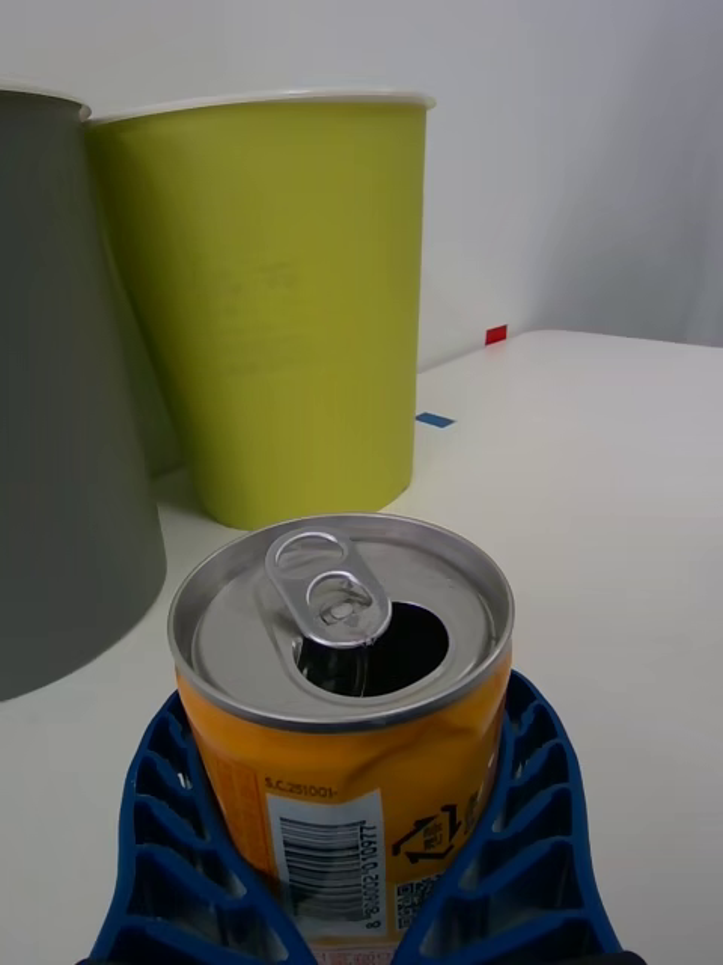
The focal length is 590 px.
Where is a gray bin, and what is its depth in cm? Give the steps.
Position in the image: (82, 545)
Edges: (82, 147), (82, 664)
Size in pixels = 664 - 147 = 517 px
True size ≈ 22.8 cm
Depth = focal length · true size / size in pixels = 590 · 22.8 / 517 = 26.0 cm
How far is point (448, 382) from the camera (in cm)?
61.4
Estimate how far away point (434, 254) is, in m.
0.609
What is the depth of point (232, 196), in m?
0.270
